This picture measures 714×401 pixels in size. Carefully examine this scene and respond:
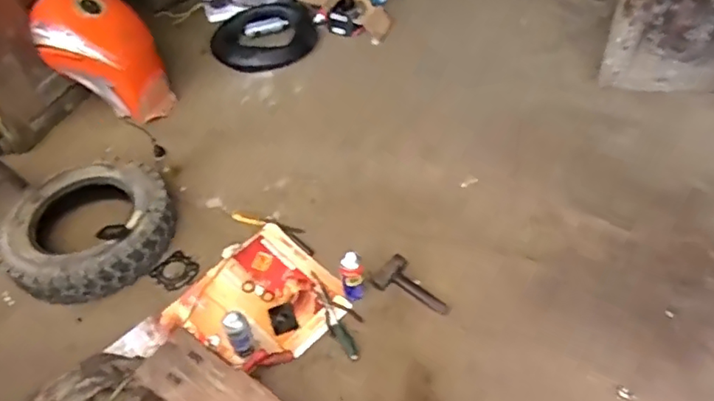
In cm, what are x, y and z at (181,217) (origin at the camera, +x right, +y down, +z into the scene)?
(-57.5, 5.4, 188.3)

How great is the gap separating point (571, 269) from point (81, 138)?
1.883 metres

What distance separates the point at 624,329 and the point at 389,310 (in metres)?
0.639

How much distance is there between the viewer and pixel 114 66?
2179mm

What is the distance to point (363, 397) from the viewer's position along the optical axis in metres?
1.458

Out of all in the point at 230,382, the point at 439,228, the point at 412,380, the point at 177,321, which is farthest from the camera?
the point at 439,228

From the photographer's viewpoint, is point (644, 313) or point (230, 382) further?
point (644, 313)

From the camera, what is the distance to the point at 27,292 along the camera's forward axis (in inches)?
67.43

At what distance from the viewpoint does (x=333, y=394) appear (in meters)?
1.463

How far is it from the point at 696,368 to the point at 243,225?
137.4 centimetres

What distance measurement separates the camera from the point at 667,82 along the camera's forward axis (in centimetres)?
234.8

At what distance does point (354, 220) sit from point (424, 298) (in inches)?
18.65

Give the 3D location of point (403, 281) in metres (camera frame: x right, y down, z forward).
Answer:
(0.136, 0.241, 1.694)

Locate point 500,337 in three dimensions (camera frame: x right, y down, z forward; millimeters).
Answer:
(385, 369, 1541)

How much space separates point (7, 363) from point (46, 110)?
1.049m

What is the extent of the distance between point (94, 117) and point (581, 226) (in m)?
1.903

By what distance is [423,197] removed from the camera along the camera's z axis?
1989mm

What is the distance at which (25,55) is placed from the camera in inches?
85.32

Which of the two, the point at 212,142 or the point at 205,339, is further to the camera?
the point at 212,142

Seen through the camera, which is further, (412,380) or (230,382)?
(412,380)

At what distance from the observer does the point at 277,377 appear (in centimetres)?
148.5

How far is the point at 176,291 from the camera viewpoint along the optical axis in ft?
5.783

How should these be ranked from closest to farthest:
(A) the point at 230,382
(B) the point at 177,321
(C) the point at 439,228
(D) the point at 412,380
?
(A) the point at 230,382
(D) the point at 412,380
(B) the point at 177,321
(C) the point at 439,228
